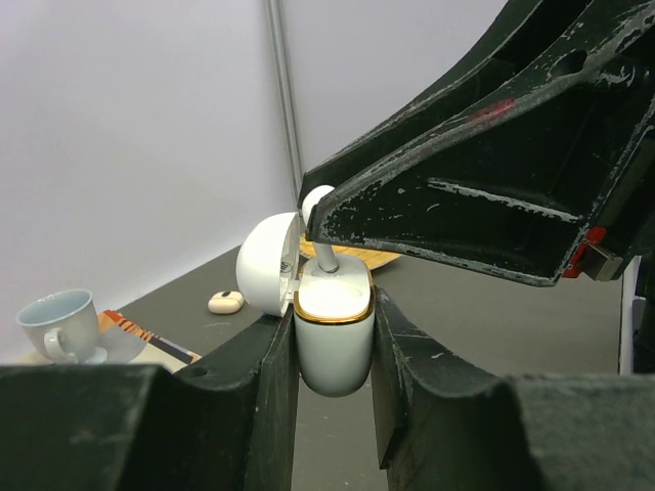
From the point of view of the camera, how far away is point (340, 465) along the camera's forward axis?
0.368 m

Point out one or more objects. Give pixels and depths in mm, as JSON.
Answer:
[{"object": "open charging case", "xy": [333, 358], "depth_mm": 105}]

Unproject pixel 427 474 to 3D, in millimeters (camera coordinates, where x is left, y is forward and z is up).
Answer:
(-15, 62, -36)

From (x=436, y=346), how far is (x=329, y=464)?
1.087 ft

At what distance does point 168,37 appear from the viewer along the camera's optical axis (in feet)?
2.362

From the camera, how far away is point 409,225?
12.3cm

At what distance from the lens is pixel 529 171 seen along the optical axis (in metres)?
0.119

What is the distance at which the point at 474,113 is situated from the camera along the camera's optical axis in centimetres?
10.8

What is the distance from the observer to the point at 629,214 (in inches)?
4.70

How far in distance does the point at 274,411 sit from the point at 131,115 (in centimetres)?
74.2

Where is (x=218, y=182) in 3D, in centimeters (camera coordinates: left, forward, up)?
(24.7, 86.3, 13.7)

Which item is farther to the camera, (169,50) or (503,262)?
(169,50)

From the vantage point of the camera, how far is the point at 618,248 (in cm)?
12.3

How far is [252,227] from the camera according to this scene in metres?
0.967

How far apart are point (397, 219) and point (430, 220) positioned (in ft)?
0.035

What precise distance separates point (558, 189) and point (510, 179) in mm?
16

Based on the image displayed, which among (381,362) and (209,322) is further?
(209,322)

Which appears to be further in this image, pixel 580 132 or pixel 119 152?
pixel 119 152
